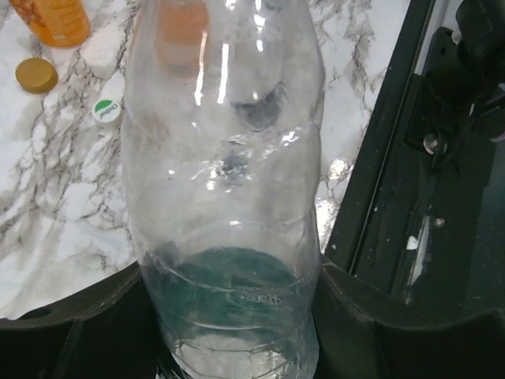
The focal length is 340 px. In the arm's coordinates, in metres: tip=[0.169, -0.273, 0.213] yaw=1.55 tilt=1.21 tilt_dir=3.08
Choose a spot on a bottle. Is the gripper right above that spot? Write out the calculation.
Bottle: pixel (59, 21)
Where the gripper would land: (236, 251)
Offset right in the picture ≈ -0.185 m
Offset up in the picture ≈ 0.275 m
Picture right, in the arm's axes = (cos(yaw), sin(yaw)) = (cos(1.55), sin(1.55)) = (0.021, 1.000)
Picture up, in the arm's axes = (-sin(yaw), cos(yaw)) = (-1.000, 0.021)
Move = offset right * picture right + offset up * picture up = -0.185 * (0.021, 1.000) + 0.275 * (-1.000, 0.021) = (-0.279, -0.179) m
Goal = tip + move = (0.169, -0.273) + (-0.279, -0.179) = (-0.110, -0.452) m
Length of the move = sqrt((-0.279)^2 + (-0.179)^2) = 0.331 m
Lined up (within 0.02 m)? 0.331 >= 0.02, so no
